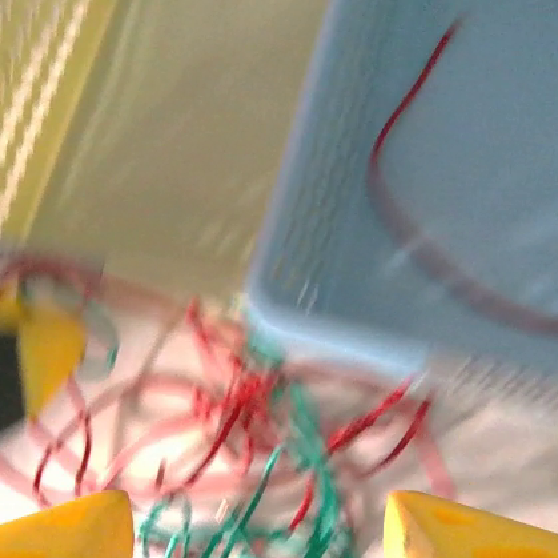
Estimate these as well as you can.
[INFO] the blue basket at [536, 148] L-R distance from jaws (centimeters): 13 to the right
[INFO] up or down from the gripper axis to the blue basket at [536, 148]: up
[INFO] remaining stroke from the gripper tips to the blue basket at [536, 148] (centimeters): 19
